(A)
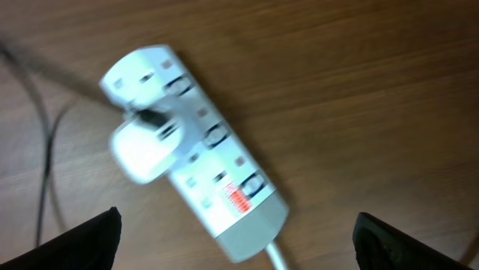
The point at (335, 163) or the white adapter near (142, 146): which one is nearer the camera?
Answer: the white adapter near (142, 146)
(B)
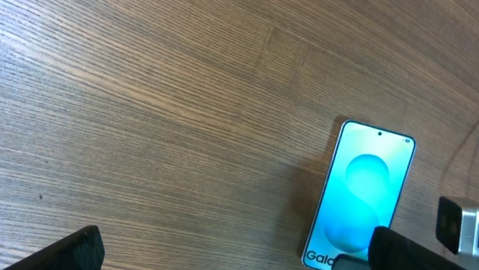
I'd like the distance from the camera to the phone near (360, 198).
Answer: roughly 26.9cm
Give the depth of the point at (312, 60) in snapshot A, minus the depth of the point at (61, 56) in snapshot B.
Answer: 4.6cm
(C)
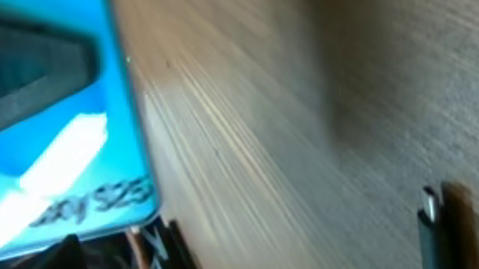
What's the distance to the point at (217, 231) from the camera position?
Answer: roughly 38.4cm
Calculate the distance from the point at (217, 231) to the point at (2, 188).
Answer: roughly 20.0cm
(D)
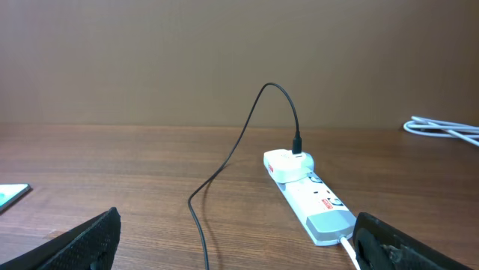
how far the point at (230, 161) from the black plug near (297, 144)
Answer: roughly 15.4cm
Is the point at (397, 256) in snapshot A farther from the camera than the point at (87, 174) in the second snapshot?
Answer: nope
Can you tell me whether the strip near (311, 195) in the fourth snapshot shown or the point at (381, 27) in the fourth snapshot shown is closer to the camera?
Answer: the strip near (311, 195) in the fourth snapshot shown
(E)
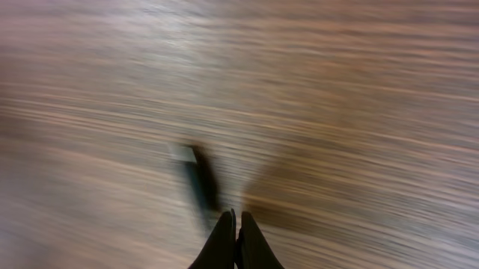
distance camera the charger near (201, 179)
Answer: roughly 10.5cm
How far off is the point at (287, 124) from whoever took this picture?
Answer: roughly 8.5cm
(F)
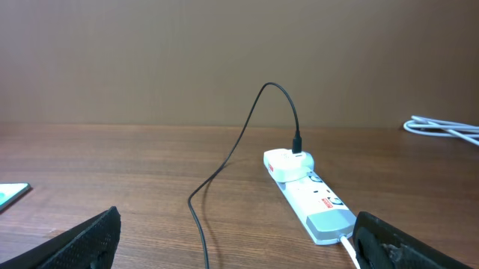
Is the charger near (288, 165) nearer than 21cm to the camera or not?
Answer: nope
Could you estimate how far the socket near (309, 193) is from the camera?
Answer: roughly 34.5cm
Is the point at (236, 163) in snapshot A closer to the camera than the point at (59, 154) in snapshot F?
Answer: yep
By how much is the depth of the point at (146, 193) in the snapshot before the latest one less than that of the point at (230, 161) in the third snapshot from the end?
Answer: 36.4cm
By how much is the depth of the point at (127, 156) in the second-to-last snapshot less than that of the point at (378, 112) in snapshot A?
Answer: 11.4cm
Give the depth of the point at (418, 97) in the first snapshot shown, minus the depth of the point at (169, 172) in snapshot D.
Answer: -23.1cm
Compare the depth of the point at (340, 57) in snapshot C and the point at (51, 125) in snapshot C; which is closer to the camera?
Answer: the point at (340, 57) in snapshot C
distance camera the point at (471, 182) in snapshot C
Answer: roughly 11.6cm
